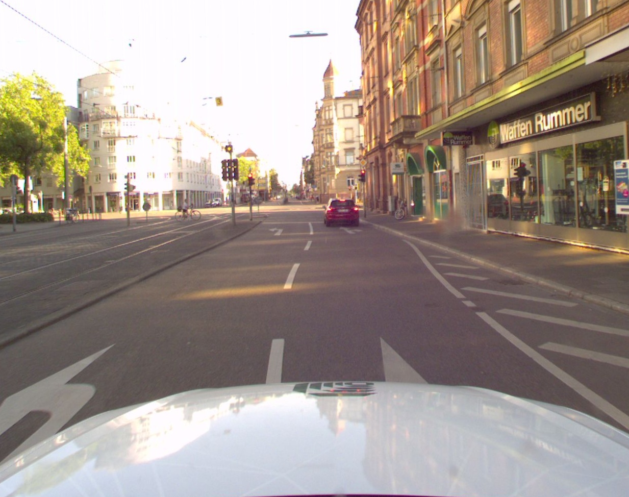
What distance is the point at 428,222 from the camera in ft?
78.9

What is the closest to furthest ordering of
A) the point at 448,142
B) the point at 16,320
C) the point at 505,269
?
the point at 16,320 < the point at 505,269 < the point at 448,142

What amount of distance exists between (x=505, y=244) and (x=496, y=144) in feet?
11.6

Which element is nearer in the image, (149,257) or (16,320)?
(16,320)

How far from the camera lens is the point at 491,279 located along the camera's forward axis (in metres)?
8.84

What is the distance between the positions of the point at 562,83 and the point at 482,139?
6265mm

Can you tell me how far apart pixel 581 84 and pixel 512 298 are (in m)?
5.95

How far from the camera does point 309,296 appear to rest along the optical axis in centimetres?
782

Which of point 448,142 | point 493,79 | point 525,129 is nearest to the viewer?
point 525,129

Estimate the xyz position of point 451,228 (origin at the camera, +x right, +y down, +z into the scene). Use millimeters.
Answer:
(5581, -859, 19940)

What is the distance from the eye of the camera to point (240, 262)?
12.1 metres

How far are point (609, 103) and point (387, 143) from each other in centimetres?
2337

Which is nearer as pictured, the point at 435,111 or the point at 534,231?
the point at 534,231

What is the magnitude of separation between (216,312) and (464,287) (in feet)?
13.1

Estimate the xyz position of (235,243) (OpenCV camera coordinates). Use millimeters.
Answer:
(-2677, -222, 17181)

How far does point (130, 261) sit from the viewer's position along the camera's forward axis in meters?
12.2

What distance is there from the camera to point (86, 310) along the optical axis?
717 centimetres

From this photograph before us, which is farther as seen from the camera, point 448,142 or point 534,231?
point 448,142

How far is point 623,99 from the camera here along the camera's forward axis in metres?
9.24

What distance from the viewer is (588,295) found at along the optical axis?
275 inches

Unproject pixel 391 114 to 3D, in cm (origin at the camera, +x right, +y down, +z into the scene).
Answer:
(513, -876, 3177)

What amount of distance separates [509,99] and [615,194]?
3692 millimetres

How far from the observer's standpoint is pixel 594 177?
11.8m
